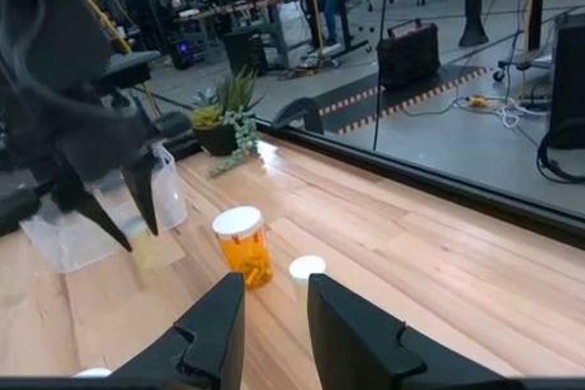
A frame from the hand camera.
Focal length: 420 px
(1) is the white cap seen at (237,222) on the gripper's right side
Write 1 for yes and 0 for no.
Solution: 0
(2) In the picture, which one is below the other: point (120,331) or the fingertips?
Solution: point (120,331)
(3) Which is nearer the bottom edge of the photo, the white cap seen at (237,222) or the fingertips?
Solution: the fingertips
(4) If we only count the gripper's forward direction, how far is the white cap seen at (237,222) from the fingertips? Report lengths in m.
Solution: 0.257
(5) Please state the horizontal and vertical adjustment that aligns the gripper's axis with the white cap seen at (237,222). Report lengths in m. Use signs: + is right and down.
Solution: -0.016, 0.080
